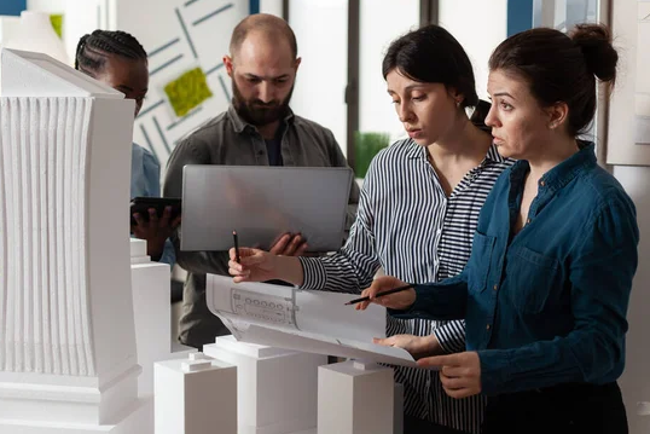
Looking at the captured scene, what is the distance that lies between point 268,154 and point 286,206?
70 centimetres

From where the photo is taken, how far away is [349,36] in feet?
14.7

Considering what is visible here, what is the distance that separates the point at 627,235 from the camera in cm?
136

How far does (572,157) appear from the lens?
4.79 ft

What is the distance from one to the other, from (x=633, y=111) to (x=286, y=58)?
880mm

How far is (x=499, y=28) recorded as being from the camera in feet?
12.0

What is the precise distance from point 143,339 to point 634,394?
119 cm

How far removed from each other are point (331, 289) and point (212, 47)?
3329mm

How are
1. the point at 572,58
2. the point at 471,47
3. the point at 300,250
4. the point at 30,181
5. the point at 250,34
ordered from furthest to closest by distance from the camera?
the point at 471,47, the point at 250,34, the point at 300,250, the point at 572,58, the point at 30,181

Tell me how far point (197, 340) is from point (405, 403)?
29.2 inches

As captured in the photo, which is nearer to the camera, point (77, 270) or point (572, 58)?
point (77, 270)

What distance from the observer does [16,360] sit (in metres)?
1.27

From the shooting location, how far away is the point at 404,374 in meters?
1.84

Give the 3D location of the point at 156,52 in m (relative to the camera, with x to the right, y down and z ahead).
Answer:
(-0.92, -0.90, 4.66)

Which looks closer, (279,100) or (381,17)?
(279,100)

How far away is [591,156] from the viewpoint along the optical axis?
1480 millimetres

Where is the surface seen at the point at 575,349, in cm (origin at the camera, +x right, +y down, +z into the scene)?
(38, 20, 130)

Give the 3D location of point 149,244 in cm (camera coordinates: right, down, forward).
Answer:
(-41, 6, 199)

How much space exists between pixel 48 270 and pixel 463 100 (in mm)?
954

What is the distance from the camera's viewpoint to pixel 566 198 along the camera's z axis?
1.44 metres

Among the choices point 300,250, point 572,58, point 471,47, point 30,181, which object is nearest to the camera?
point 30,181

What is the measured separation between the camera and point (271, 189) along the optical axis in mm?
1706

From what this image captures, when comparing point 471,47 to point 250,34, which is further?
point 471,47
